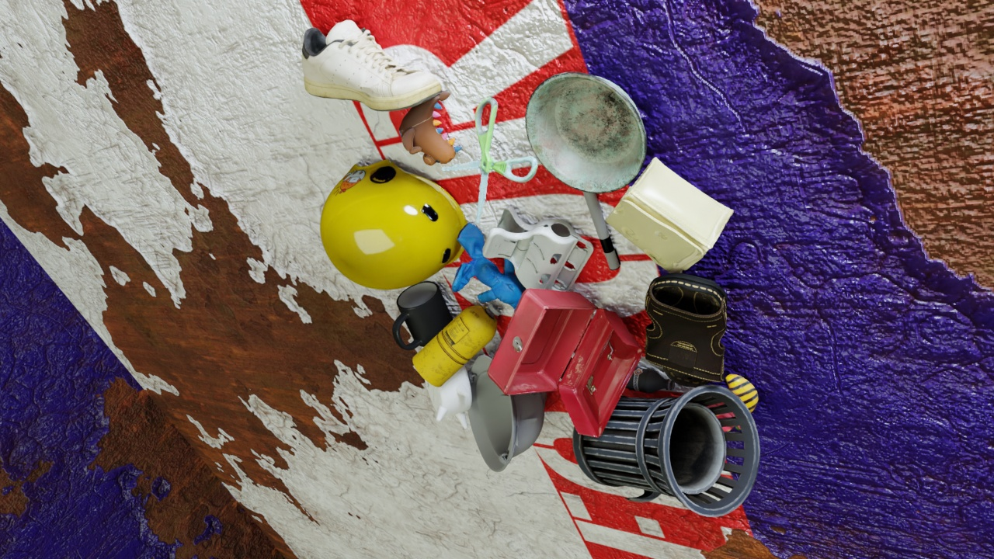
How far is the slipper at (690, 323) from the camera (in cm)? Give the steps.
Opposite edges: (685, 273), (685, 385)
Physical size across the line of sight ≈ 14.5 cm
Apparent size = 385 − 273 = 112 px
Focal length ≈ 710 px
Depth = focal length × physical size / apparent size = 710 × 14.5 / 112 = 91.9 cm
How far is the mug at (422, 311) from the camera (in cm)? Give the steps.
Opposite edges: (393, 338), (451, 313)
Physical size across the line of sight ≈ 10.9 cm
Apparent size = √((451 − 393)² + (338 − 313)²) = 63 px
Depth = focal length × physical size / apparent size = 710 × 10.9 / 63 = 122.8 cm
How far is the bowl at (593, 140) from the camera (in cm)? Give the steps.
Opposite edges: (527, 136), (646, 136)
Physical size across the line of sight ≈ 14.3 cm
Apparent size = 646 − 527 = 119 px
Depth = focal length × physical size / apparent size = 710 × 14.3 / 119 = 85.3 cm
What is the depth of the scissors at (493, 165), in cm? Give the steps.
Opposite edges: (477, 105), (530, 180)
Physical size across the line of sight ≈ 12.2 cm
Apparent size = √((530 − 477)² + (180 − 105)²) = 92 px
Depth = focal length × physical size / apparent size = 710 × 12.2 / 92 = 94.2 cm
